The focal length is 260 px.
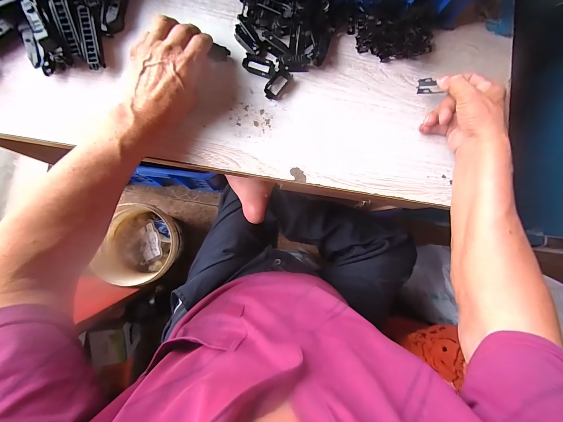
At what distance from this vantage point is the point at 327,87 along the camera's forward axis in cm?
39.2

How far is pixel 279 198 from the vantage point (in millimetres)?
584

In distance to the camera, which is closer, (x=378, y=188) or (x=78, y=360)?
(x=78, y=360)

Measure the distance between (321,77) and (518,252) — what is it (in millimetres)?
345

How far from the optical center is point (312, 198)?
58.7cm

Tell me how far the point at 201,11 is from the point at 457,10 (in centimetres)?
41.3

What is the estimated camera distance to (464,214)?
340mm

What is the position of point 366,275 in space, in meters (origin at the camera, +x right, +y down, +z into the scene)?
(0.188, 0.142, 0.569)

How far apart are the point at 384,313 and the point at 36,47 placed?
71.8 centimetres

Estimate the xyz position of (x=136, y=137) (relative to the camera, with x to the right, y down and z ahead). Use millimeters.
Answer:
(-171, -87, 305)

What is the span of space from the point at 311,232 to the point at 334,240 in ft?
0.18

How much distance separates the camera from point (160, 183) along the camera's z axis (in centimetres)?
103.5

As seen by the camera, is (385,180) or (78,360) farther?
(385,180)

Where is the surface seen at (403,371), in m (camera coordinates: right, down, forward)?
(0.116, 0.153, 0.246)

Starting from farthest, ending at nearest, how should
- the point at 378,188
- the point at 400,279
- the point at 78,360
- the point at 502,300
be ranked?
the point at 400,279 → the point at 378,188 → the point at 502,300 → the point at 78,360

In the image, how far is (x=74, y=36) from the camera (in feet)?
1.07

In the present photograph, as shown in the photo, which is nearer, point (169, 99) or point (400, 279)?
point (169, 99)

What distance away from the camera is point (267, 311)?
1.126ft

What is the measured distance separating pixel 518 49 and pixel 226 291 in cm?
89.1

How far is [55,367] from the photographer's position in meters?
0.20

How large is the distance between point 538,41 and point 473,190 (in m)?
0.61

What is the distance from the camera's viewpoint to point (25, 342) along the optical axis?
0.20m

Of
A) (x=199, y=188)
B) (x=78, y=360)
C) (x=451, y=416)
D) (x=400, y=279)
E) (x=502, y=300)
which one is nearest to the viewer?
(x=451, y=416)
